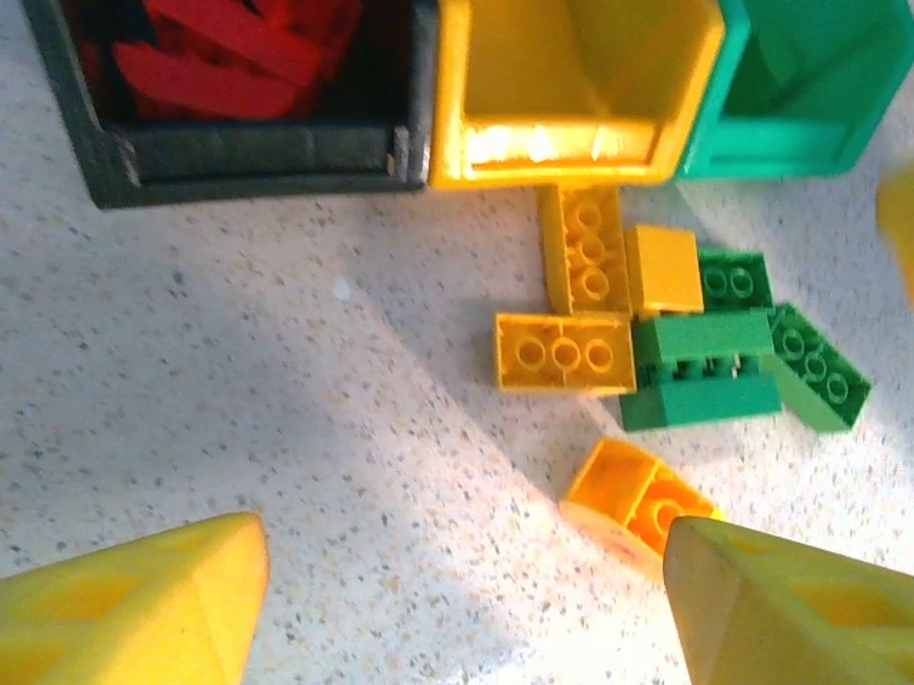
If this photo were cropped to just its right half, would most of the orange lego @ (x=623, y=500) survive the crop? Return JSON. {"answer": "yes"}
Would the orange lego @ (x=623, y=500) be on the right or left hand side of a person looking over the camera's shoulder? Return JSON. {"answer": "right"}
